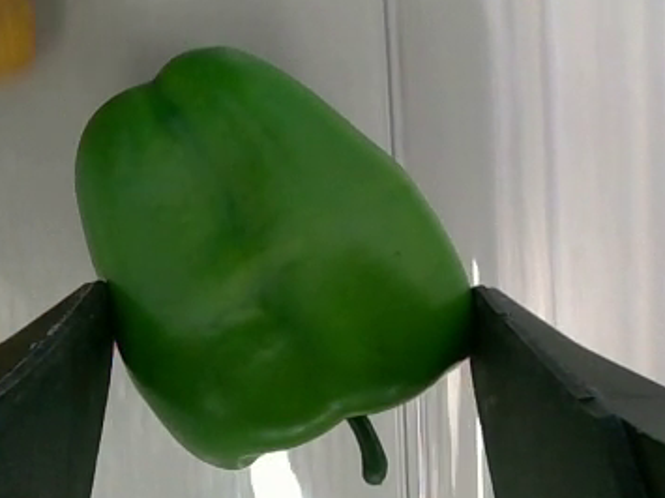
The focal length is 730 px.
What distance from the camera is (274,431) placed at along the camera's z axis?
132mm

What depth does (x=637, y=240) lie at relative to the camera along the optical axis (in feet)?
0.821

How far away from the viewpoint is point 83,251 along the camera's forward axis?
20.7 cm

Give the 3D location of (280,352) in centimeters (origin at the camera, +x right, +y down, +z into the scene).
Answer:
(-0.9, 1.8, 13.0)

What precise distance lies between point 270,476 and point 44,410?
0.134 meters

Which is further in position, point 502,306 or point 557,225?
point 557,225

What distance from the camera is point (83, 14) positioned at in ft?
0.659

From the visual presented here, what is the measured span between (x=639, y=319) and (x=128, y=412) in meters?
0.171

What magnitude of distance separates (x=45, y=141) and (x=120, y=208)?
2.74 inches

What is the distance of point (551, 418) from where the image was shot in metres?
0.103

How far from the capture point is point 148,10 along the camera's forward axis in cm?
20.5

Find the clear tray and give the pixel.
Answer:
[177,0]

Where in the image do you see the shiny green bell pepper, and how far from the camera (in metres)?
(268, 266), 0.133 metres

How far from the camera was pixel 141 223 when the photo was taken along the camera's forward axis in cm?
14.4

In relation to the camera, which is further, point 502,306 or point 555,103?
point 555,103

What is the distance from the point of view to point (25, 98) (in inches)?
7.84

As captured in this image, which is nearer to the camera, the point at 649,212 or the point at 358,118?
the point at 358,118

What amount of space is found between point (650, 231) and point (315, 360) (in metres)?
0.167

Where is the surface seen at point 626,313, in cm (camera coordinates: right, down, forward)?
(10.0, 2.2, 25.2)
